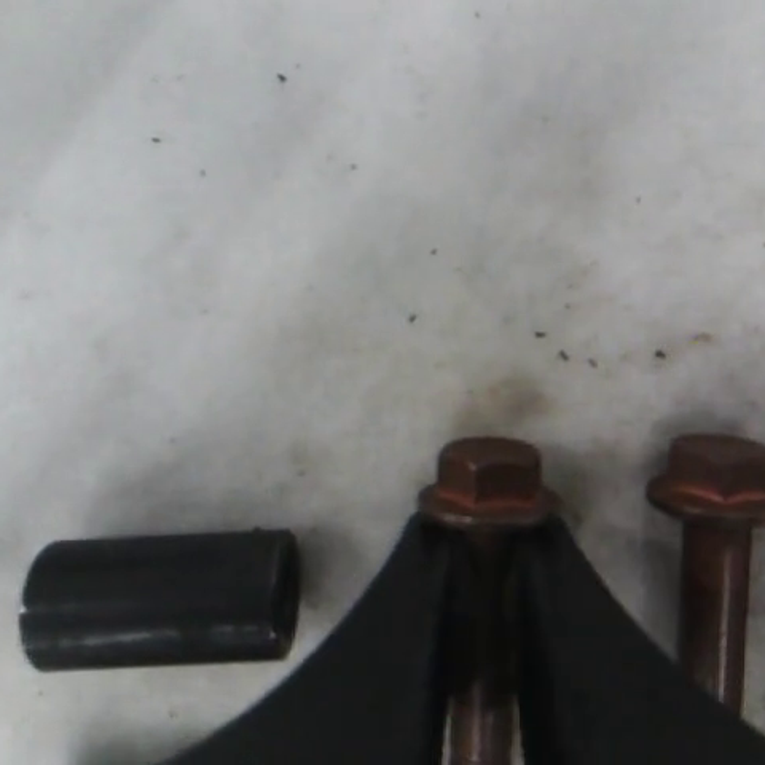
Input: Would a 2in slot accommodate the black sleeve widthwise? Yes or no?
Output: yes
Input: For this image, determine the depth of the rusty bolt. Answer in inches. A rough figure will do.
Output: 4in
Input: i need the depth for the black sleeve
Answer in inches. A rough figure will do.
Output: 4in
